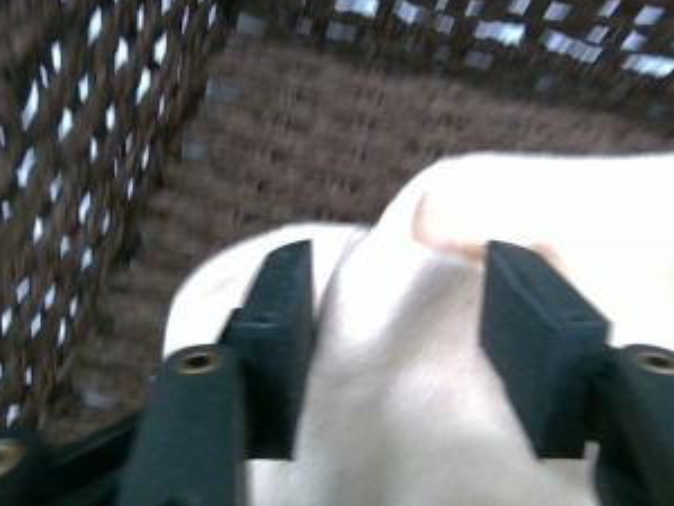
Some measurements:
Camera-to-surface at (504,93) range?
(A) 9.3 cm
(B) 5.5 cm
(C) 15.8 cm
C
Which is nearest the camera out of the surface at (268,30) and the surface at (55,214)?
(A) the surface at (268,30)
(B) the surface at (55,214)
B
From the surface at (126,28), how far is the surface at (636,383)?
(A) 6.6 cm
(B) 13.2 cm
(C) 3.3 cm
B
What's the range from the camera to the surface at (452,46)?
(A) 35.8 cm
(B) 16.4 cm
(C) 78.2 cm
B
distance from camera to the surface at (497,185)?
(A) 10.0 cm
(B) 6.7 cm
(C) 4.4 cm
A
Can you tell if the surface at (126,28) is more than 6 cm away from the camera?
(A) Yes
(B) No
A
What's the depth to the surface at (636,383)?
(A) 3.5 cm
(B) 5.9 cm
B
